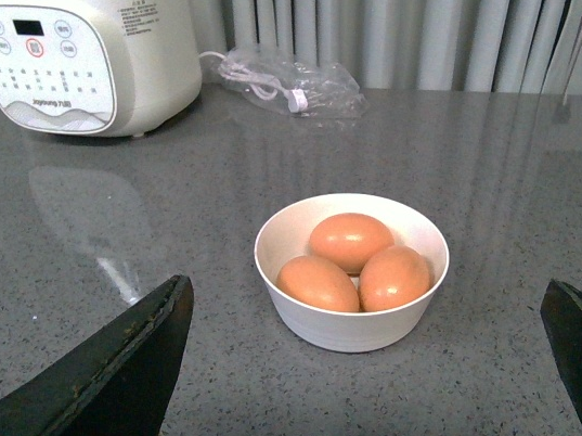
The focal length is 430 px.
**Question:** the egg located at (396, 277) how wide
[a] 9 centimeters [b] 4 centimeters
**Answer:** b

